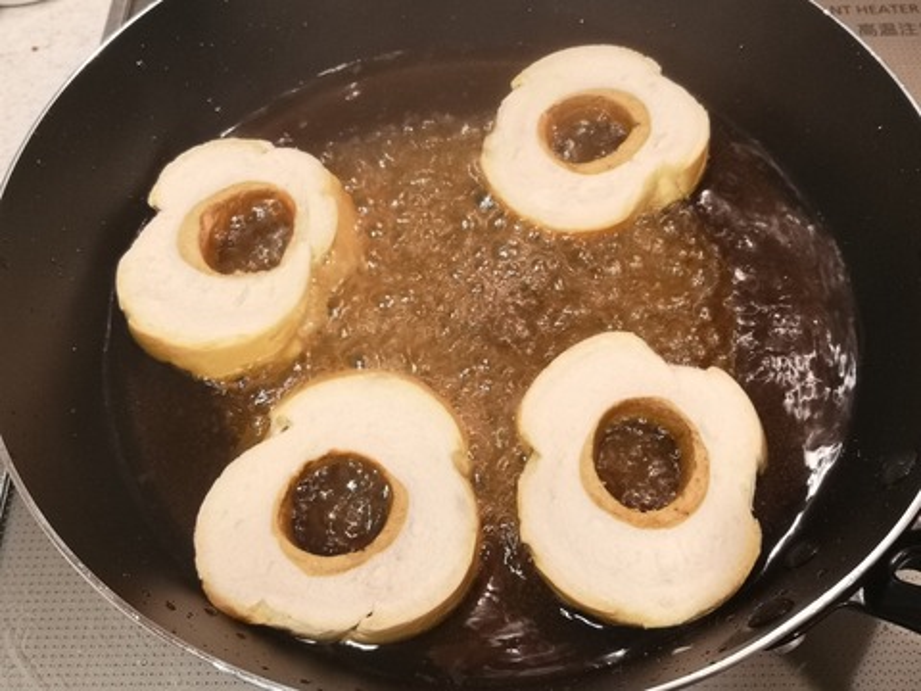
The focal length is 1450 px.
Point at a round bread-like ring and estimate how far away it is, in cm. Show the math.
Location: (614, 532)
Edges: (603, 336), (672, 624)
Apparent span = √((672 - 603)² + (624 - 336)²) = 296 px
Real span ≈ 8.0 cm
Distance = focal length · real span / apparent span = 1450 · 8.0 / 296 = 39.2 cm
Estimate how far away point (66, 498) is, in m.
0.408
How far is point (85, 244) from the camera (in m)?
0.461
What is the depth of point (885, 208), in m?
0.446
